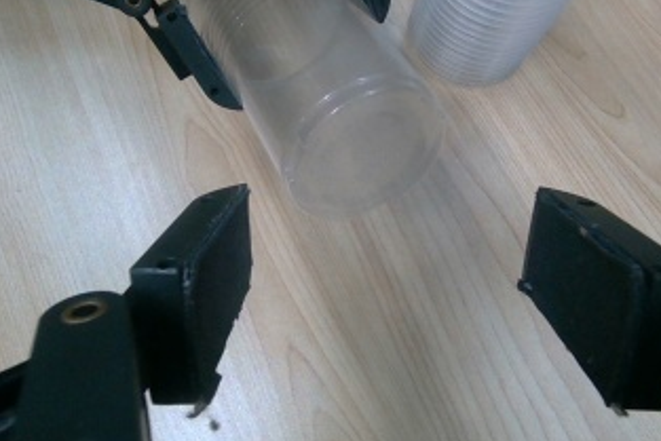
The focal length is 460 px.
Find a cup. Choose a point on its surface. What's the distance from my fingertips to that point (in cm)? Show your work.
Where the fingertips would meet: pixel (379, 224), depth ≈ 11.2 cm
Cup: pixel (338, 102), depth ≈ 12.3 cm
Forward = object depth - fingertip depth = 12.3 - 11.2 = 1.1 cm
Right of the fingertips ≈ -1.0 cm
Down from the fingertips ≈ -3.2 cm
Straight-line distance = √(forward² + right² + down²) = √(1.1² + (-1.0)² + (-3.2)²) = 3.5 cm
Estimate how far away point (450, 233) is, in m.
0.237
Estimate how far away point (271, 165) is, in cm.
24.1
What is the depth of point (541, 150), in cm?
25.4
